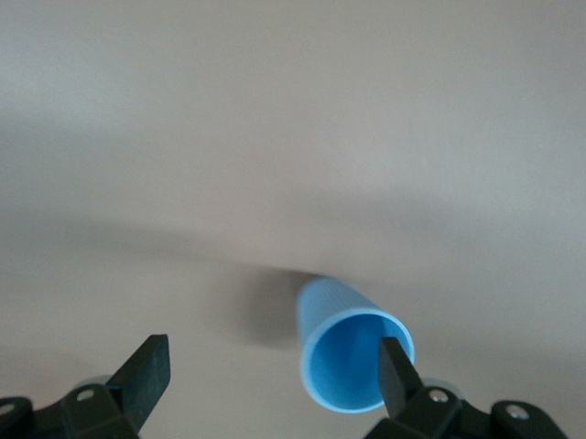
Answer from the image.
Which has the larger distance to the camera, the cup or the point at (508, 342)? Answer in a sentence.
Of the two, the cup and the point at (508, 342), the farther is the point at (508, 342).
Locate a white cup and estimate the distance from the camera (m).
I don't see the white cup anywhere in the frame.
